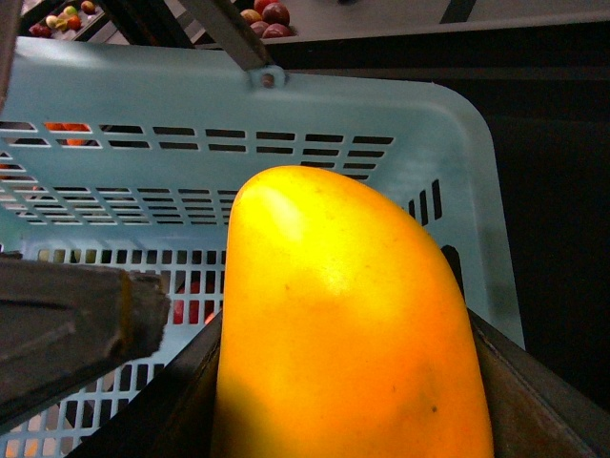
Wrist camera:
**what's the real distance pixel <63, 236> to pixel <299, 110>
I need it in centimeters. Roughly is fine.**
25 centimeters

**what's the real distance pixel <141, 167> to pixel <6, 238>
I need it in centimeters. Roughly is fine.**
15 centimeters

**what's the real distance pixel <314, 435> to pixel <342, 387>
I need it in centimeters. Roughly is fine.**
1 centimeter

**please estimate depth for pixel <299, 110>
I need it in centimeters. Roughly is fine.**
19 centimeters

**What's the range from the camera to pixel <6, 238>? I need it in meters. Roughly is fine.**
0.29 meters

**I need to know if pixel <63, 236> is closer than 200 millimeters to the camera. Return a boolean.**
false

